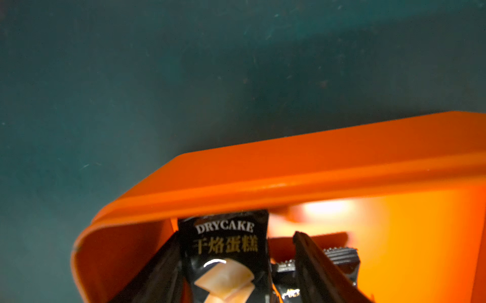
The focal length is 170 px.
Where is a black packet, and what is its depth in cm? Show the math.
Position in the image: (223, 241)
Opposite edges: (182, 260), (268, 256)
Span in the image = sqrt((268 - 182)**2 + (260 - 256)**2) = 86 px
Actual span ~ 3.9 cm
Depth = focal length * actual span / span in the image = 170 * 3.9 / 86 = 7.7 cm
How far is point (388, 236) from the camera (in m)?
0.10
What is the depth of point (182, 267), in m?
0.08
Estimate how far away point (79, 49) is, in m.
0.10
